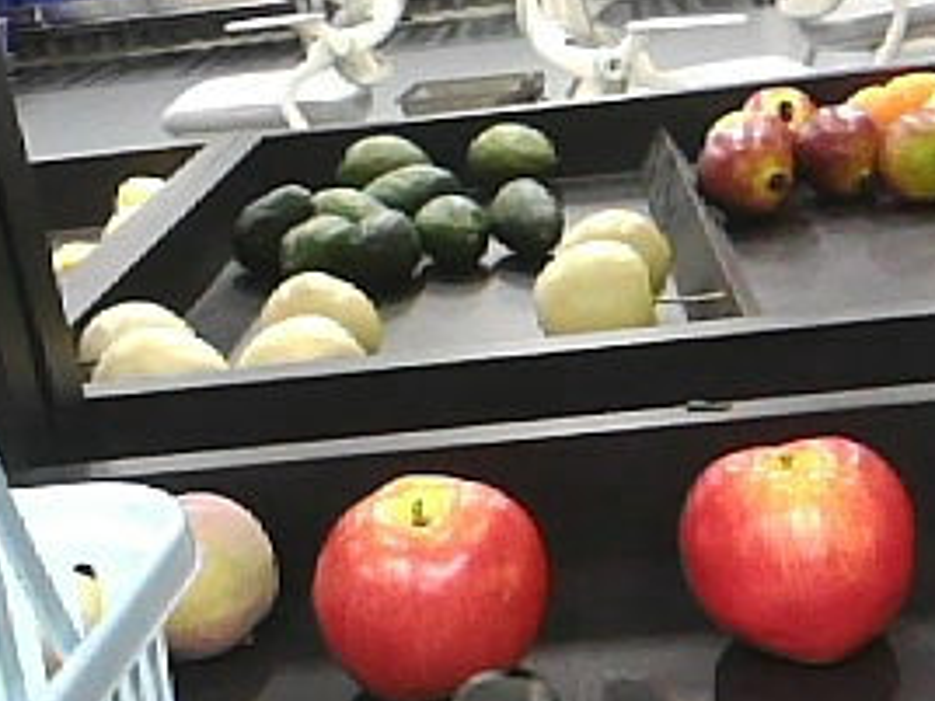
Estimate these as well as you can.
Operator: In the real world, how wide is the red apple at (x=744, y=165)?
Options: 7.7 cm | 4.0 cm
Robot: 7.7 cm
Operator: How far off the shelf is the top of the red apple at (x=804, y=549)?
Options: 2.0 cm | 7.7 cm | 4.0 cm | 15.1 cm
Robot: 7.7 cm
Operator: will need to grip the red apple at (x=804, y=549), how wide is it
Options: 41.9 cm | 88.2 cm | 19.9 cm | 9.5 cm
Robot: 9.5 cm
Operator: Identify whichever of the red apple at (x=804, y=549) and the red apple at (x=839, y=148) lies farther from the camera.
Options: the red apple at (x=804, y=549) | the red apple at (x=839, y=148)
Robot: the red apple at (x=839, y=148)
